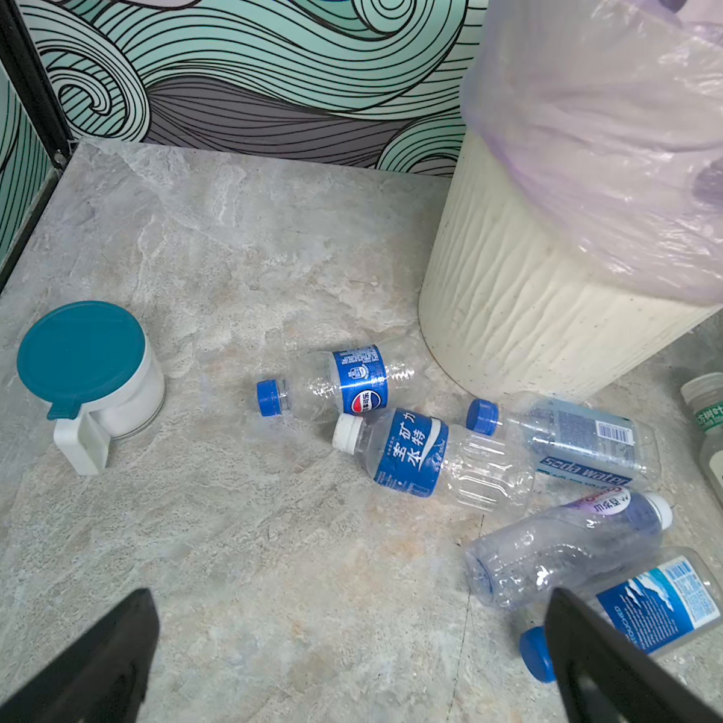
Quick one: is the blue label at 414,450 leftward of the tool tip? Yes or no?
No

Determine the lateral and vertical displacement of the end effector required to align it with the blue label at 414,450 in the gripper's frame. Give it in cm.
5.3 cm to the right, 10.7 cm down

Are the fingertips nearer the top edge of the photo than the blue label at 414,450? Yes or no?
No

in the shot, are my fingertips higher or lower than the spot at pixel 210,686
Higher

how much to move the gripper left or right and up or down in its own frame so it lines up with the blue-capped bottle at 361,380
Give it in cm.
1.3 cm to the right, 7.6 cm down

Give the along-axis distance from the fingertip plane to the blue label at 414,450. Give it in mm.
Around 197 mm

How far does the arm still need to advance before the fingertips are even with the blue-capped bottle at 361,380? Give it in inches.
Around 9.8 in

